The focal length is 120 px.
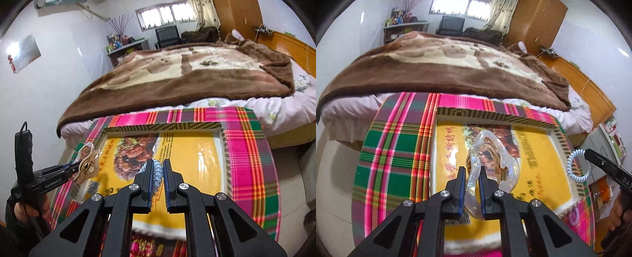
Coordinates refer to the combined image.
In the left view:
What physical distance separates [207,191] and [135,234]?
0.154 meters

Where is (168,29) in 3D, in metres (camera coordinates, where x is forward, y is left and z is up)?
(1.684, -0.220, 1.947)

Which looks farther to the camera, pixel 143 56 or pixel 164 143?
pixel 143 56

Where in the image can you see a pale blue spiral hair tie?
(157,173)

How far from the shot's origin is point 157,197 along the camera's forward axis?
0.205 meters

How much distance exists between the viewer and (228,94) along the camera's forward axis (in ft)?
1.423

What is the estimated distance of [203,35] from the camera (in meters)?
1.431

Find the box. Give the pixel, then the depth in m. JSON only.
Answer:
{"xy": [197, 150], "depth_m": 0.250}

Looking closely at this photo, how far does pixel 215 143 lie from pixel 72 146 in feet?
2.528

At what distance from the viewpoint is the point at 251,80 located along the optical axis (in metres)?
0.466

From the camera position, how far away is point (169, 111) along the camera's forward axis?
0.369 metres

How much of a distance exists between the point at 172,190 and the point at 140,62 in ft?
3.566

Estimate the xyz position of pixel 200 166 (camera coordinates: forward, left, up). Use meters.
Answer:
(0.222, -0.086, -0.068)

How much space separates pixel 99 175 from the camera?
0.894ft

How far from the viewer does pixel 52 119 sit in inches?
39.45

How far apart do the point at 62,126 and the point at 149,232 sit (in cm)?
73.5

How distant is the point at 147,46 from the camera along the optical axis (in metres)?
1.940

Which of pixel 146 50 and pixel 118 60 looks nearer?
pixel 146 50

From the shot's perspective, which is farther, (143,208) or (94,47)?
(94,47)
